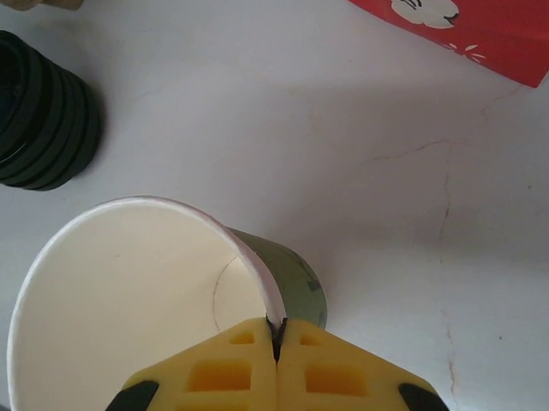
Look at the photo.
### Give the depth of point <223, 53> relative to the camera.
239 mm

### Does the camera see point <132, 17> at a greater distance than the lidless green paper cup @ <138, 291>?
yes

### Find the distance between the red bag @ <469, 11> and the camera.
129 mm

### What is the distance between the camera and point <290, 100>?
219 mm

